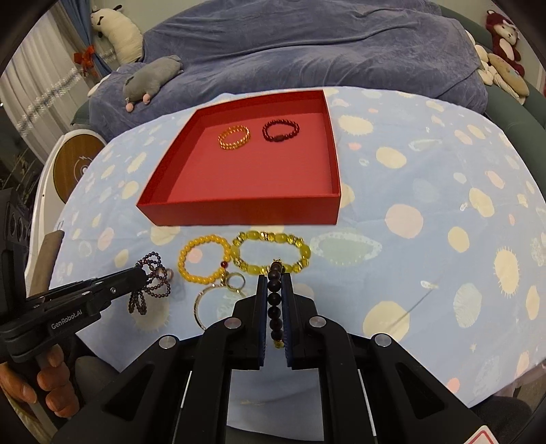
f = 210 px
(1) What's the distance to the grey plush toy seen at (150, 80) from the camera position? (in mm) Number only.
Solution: 778
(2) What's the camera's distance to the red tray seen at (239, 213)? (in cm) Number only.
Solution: 22
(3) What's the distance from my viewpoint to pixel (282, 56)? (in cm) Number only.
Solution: 72
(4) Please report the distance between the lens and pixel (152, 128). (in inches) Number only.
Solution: 19
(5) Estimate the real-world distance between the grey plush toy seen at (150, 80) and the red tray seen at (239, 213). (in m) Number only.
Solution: 1.15
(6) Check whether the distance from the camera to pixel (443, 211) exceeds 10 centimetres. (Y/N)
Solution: Y
